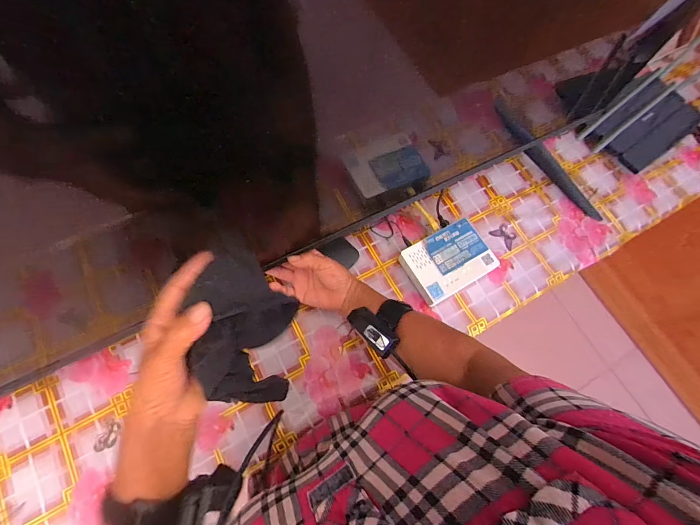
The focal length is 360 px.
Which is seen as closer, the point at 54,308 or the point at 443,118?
the point at 54,308

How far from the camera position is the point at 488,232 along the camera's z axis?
686 mm

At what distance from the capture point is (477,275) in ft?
2.024

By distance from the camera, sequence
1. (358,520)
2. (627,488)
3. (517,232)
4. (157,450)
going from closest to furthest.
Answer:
(627,488)
(358,520)
(157,450)
(517,232)

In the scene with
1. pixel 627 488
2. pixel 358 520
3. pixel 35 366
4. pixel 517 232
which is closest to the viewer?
pixel 627 488

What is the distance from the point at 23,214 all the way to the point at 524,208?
902 millimetres

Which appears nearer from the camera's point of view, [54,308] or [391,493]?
[391,493]

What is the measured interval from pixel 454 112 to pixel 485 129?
92 mm

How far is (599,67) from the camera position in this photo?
2.197 ft

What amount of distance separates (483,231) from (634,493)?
552mm

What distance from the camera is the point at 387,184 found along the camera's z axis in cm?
66.5

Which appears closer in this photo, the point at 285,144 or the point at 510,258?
the point at 285,144

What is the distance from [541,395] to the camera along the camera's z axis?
281 mm

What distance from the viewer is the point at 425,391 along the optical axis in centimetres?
32.1

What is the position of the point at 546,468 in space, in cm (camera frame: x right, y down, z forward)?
(11.1, 11.6, 20.2)

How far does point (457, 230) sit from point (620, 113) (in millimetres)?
376

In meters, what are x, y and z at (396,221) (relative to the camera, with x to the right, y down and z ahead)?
(0.086, -0.077, 0.668)

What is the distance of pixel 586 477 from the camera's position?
0.189 m

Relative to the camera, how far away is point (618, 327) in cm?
155.8

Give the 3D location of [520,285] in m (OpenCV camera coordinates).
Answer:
(0.310, 0.042, 0.651)

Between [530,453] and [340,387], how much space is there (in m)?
0.374

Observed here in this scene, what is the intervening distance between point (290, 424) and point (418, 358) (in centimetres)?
22.7

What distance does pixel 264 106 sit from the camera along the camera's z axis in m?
0.591
